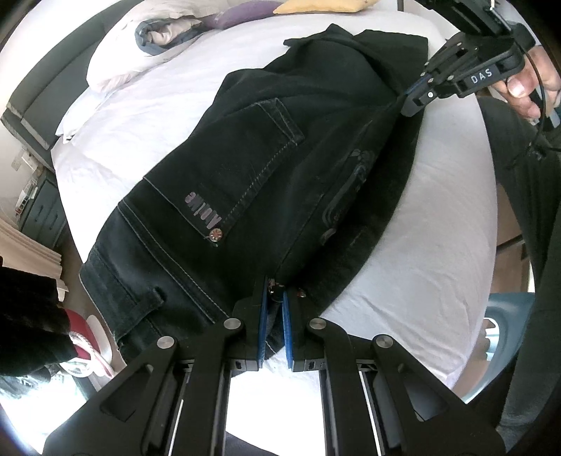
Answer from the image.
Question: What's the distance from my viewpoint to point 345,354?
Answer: 6.2 cm

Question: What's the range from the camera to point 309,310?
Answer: 9.3 cm

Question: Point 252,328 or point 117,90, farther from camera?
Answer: point 117,90

